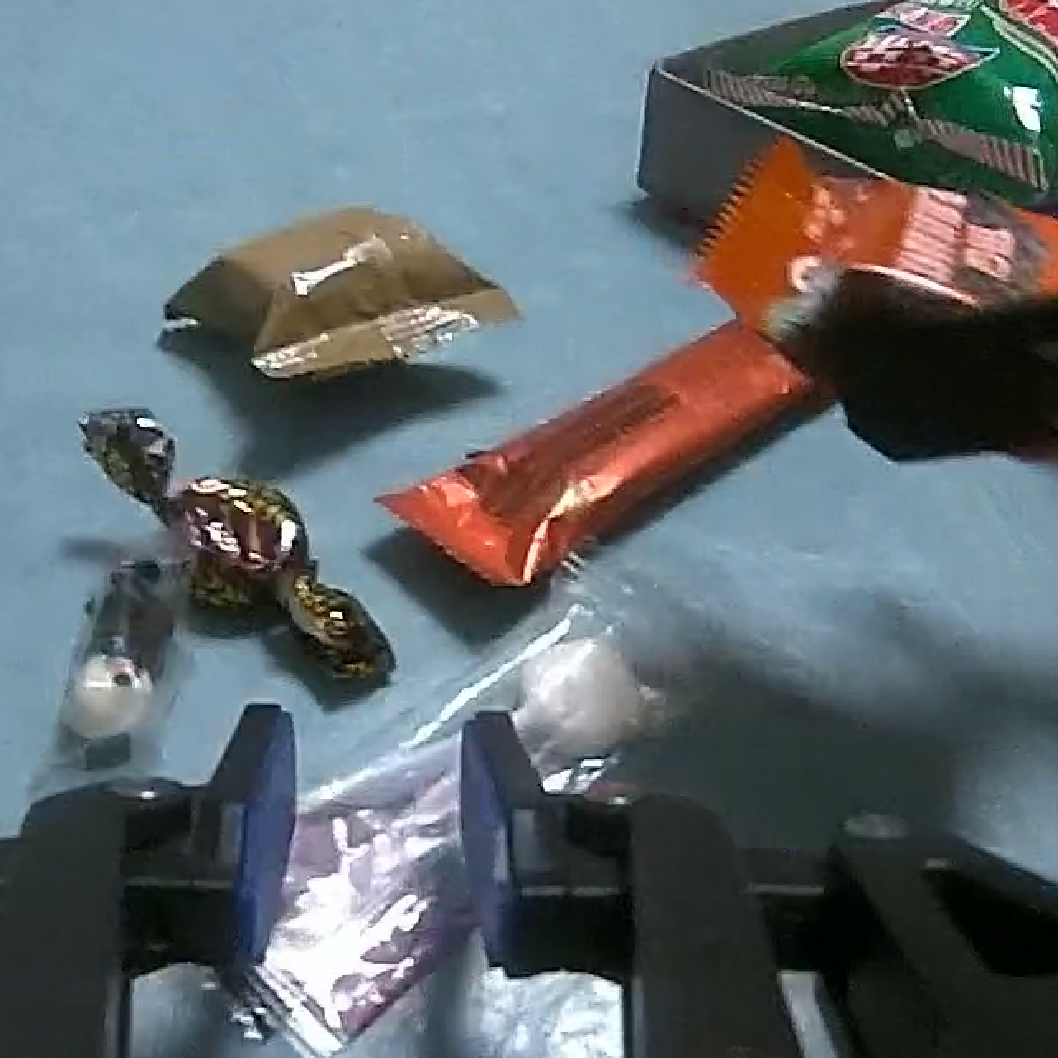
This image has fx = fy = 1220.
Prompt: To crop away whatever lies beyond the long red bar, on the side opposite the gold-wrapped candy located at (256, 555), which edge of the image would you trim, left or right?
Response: right

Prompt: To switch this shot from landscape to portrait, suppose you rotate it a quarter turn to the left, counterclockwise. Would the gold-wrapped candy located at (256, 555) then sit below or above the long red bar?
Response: below

